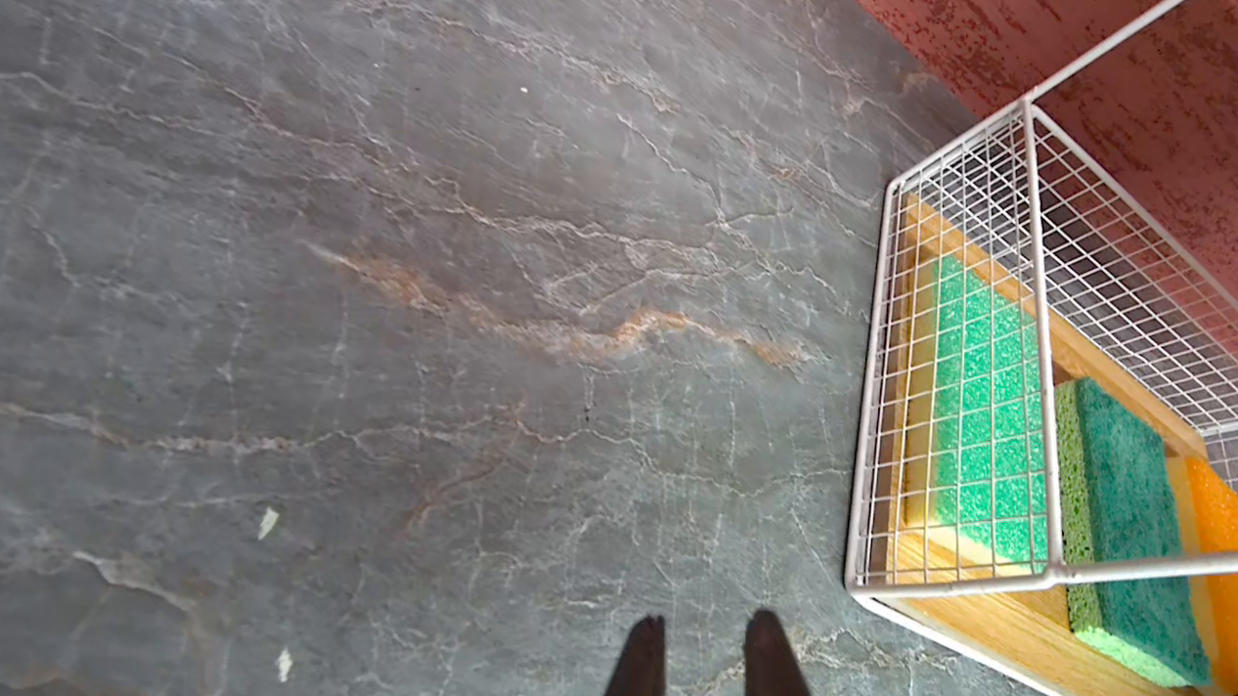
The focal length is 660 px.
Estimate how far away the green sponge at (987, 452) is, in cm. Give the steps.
True size ≈ 11.4 cm
Edge pixels: (984, 281), (989, 553)
Size in pixels = sqrt((989 - 984)^2 + (553 - 281)^2) = 272 px
Distance = focal length * true size / size in pixels = 660 * 11.4 / 272 = 27.7 cm
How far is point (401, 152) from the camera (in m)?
0.207
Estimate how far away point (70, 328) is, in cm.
14.7
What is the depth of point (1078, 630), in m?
0.283
